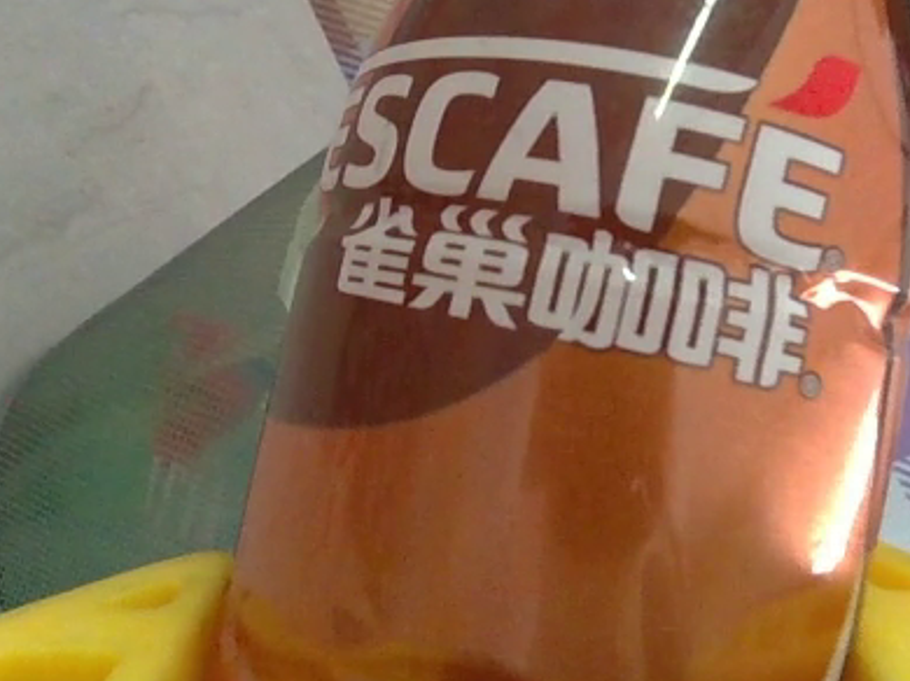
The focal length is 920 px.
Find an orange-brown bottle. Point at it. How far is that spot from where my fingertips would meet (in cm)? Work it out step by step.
Where the fingertips would meet: pixel (503, 594), depth: about 9.3 cm
Orange-brown bottle: pixel (579, 444), depth: about 6.1 cm
Ahead = object depth - fingertip depth = 6.1 - 9.3 = -3.2 cm
Right of the fingertips: about 0.5 cm
Down from the fingertips: about -2.2 cm
Distance = sqrt(ahead^2 + right^2 + down^2) = sqrt((-3.2)^2 + 0.5^2 + (-2.2)^2) = 3.9 cm
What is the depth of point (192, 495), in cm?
30.9
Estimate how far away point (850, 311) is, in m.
0.066
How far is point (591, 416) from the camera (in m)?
0.061
